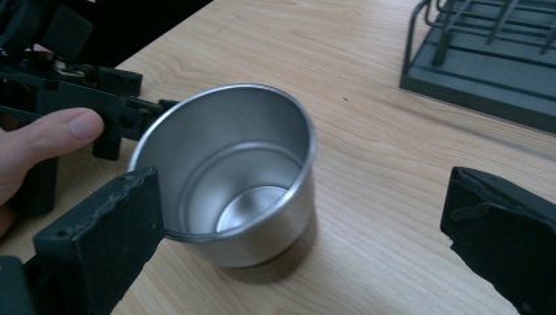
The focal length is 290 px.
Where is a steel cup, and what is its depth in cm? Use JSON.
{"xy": [234, 177], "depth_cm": 17.3}
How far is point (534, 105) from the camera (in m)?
0.18
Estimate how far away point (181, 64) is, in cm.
31.6
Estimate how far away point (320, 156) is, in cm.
20.6
